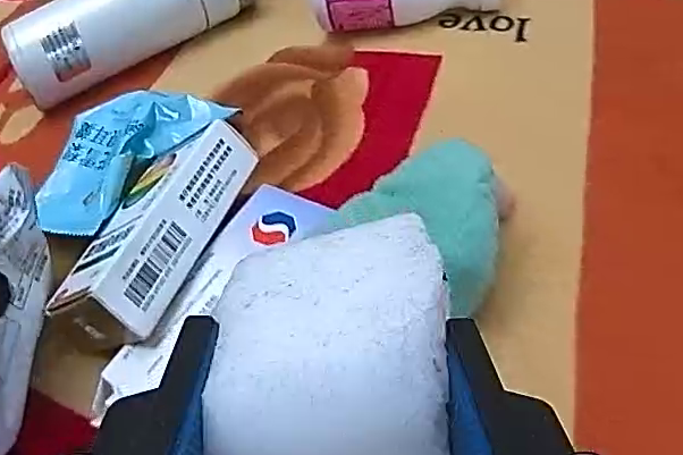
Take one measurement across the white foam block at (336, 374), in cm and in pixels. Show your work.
Physical span: about 3.6 cm
Edges: (209, 376), (446, 373)
Span in pixels = sqrt((446 - 209)^2 + (376 - 373)^2) = 237 px
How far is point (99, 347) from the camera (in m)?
0.27
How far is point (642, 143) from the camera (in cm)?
29.2
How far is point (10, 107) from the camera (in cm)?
47.0
